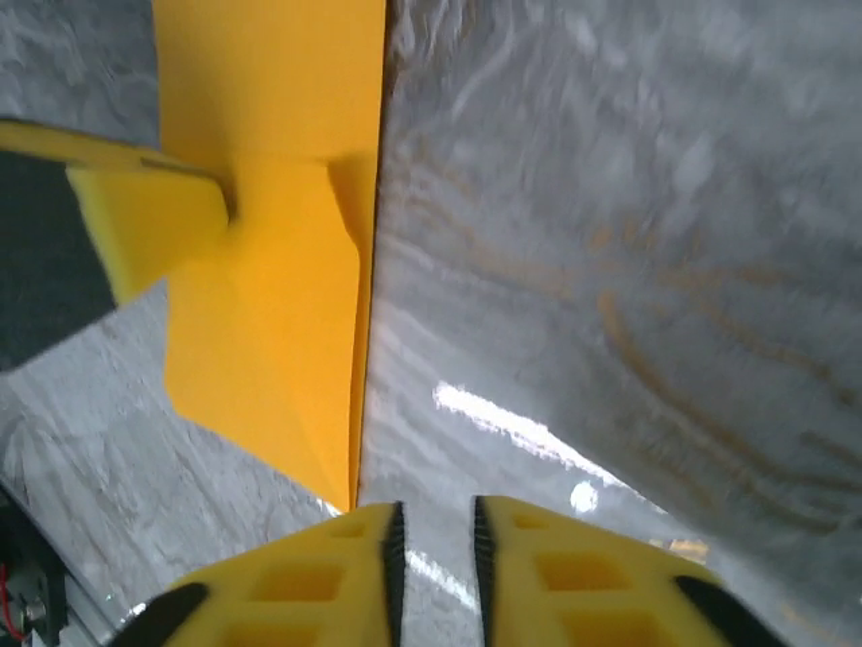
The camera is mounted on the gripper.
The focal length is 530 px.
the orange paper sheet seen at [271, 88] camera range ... 14.0 cm
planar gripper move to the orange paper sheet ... Left: 4.4 cm and up: 6.9 cm
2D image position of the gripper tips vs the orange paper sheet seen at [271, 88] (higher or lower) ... Lower
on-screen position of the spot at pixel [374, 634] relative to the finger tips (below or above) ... Below
